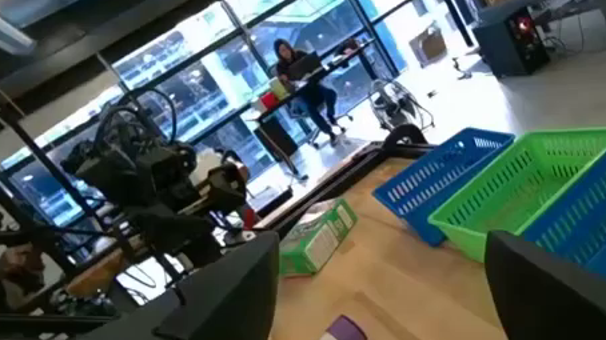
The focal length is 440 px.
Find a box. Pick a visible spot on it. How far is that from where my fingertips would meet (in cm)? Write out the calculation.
Where the fingertips would meet: pixel (394, 256), depth ~ 10.9 cm
Box: pixel (314, 240), depth ~ 57.3 cm
Forward = object depth - fingertip depth = 57.3 - 10.9 = 46.4 cm
Right of the fingertips ~ -6.0 cm
Down from the fingertips ~ 5.9 cm
Total distance = sqrt(forward**2 + right**2 + down**2) = sqrt(46.4**2 + (-6.0)**2 + 5.9**2) = 47.2 cm
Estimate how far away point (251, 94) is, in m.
4.119
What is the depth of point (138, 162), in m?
0.519
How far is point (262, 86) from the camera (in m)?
4.121
